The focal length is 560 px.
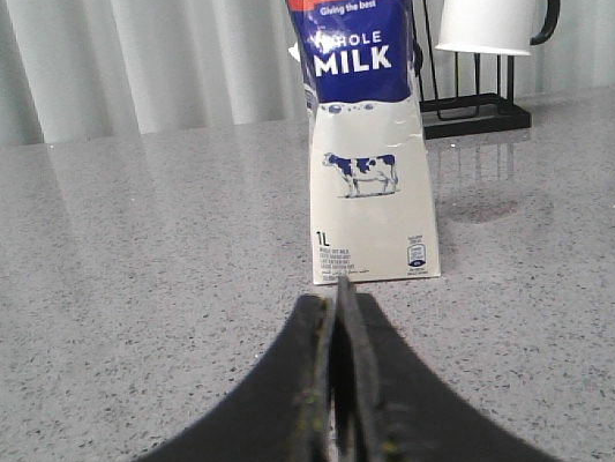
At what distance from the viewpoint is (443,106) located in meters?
0.71

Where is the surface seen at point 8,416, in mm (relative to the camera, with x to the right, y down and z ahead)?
(-133, 82, 266)

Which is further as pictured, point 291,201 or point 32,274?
point 291,201

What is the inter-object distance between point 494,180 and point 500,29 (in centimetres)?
16.0

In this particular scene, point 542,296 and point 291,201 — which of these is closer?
point 542,296

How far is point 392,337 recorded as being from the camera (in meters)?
0.10

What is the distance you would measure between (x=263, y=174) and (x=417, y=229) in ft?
0.88

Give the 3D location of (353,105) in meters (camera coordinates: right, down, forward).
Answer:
(0.023, -0.061, 0.273)

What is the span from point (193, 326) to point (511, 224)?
0.22 meters

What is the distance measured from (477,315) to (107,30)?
0.65m

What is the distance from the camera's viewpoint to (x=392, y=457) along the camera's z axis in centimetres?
6.5

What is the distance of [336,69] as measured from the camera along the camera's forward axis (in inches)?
10.52

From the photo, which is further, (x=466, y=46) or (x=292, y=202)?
(x=466, y=46)

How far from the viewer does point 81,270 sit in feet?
1.31

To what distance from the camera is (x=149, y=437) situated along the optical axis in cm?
24.1

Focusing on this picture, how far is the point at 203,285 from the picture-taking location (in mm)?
356

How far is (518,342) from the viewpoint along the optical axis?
10.38 inches

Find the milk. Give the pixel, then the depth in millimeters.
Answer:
[361,123], 277 millimeters
